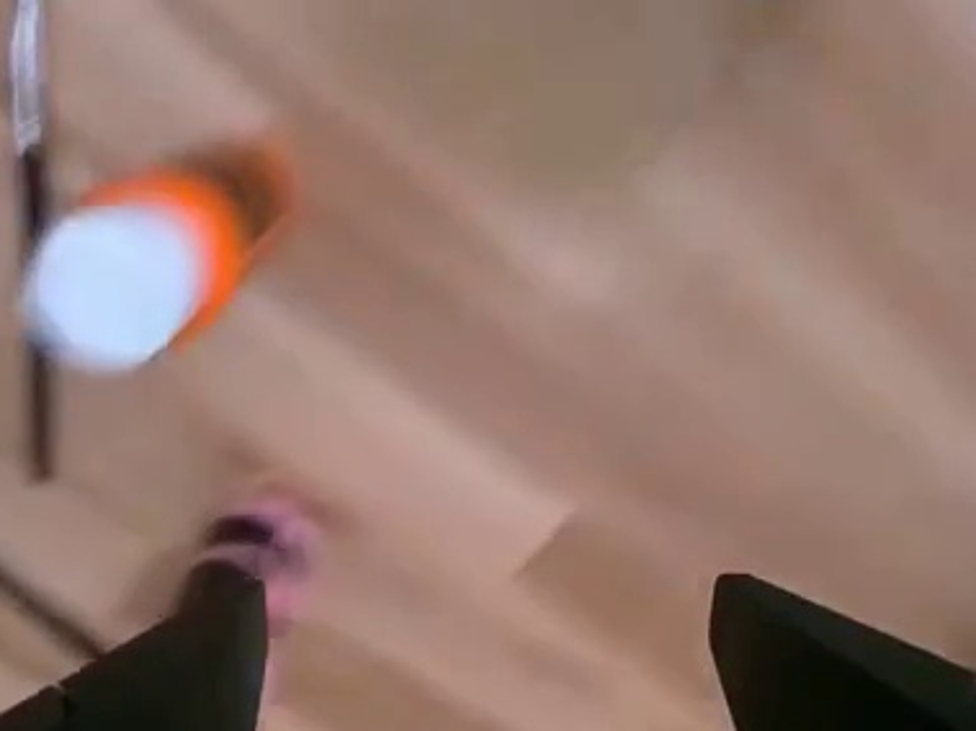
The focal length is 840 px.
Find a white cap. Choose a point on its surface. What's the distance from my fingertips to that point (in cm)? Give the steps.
Where the fingertips would meet: pixel (505, 603), depth ≈ 10.9 cm
White cap: pixel (114, 292), depth ≈ 14.3 cm
Ahead = object depth − fingertip depth = 14.3 − 10.9 = 3.4 cm
Right of the fingertips ≈ -6.4 cm
Down from the fingertips ≈ -4.8 cm
Distance = √(ahead² + right² + down²) = √(3.4² + (-6.4)² + (-4.8)²) = 8.7 cm
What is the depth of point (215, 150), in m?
0.224
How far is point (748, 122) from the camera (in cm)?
21.7
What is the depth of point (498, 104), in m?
0.217
